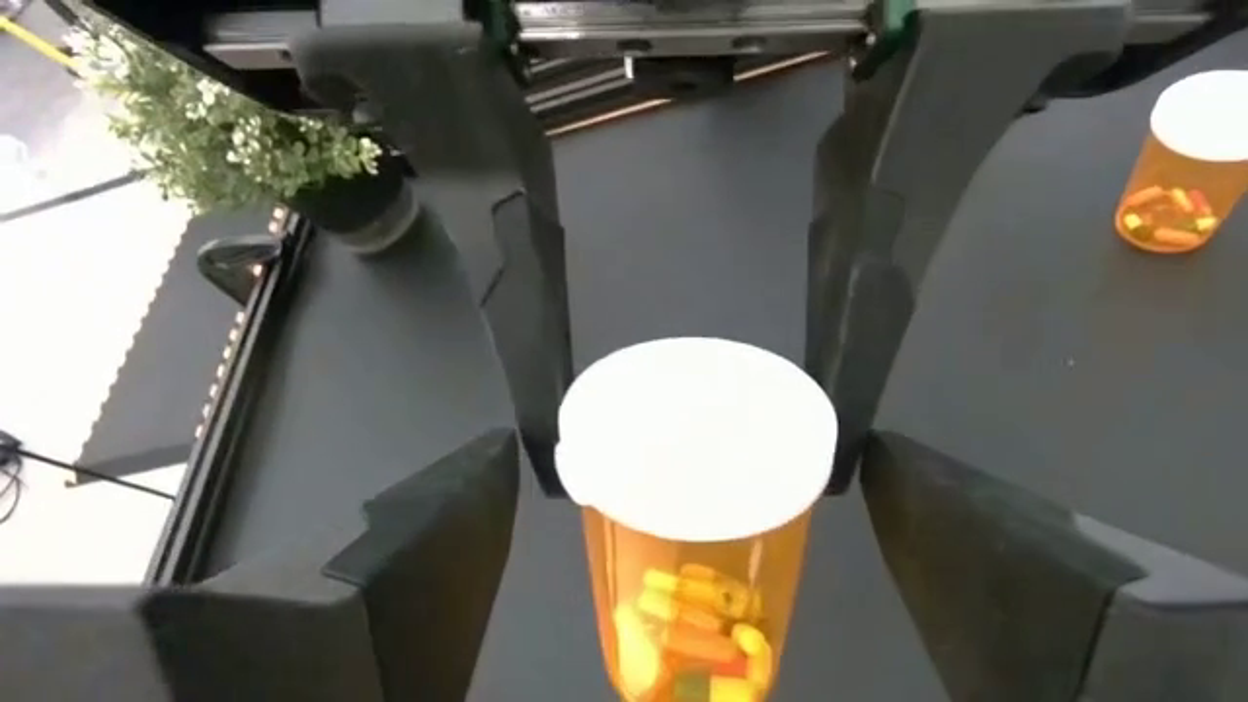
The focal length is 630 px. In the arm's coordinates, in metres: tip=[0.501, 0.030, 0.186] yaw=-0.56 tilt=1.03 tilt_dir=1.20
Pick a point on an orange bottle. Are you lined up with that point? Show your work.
Orange bottle: pixel (695, 527)
Going straight down, the gripper lands at: (688, 467)
Gap right in the image: about 0.003 m
Gap up in the image: about -0.017 m
Image right, in the arm's axes = (cos(yaw), sin(yaw)) = (cos(-0.56), sin(-0.56)) = (0.847, -0.531)
Image up, in the arm's axes = (-sin(yaw), cos(yaw)) = (0.531, 0.847)
Move = gap right * image right + gap up * image up = 0.003 * (0.847, -0.531) + (-0.017) * (0.531, 0.847) = (-0.006, -0.016) m
New position = tip + move = (0.501, 0.030) + (-0.006, -0.016) = (0.495, 0.014) m
Distance to move = sqrt((-0.006)^2 + (-0.016)^2) = 0.017 m
Lined up (within 0.02 m)? 0.017 < 0.02, so yes
